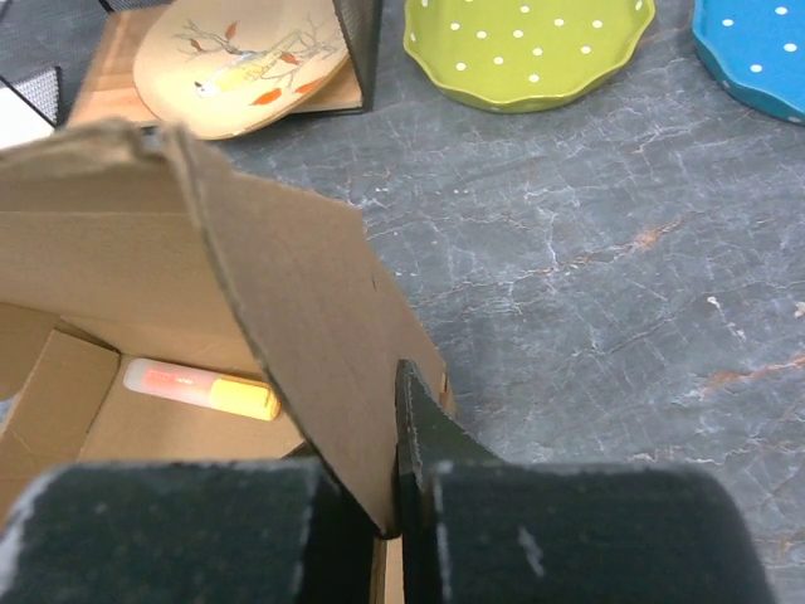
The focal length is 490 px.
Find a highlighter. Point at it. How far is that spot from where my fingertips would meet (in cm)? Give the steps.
Where the fingertips would meet: at (393, 372), depth ≈ 14.9 cm
Highlighter: at (166, 380), depth ≈ 32.5 cm
Forward = object depth - fingertip depth = 32.5 - 14.9 = 17.6 cm
Right of the fingertips ≈ -15.3 cm
Down from the fingertips ≈ 3.1 cm
Distance = √(forward² + right² + down²) = √(17.6² + (-15.3)² + 3.1²) = 23.5 cm
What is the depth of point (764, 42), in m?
0.355
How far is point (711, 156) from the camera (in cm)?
33.9
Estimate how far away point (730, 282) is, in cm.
30.5
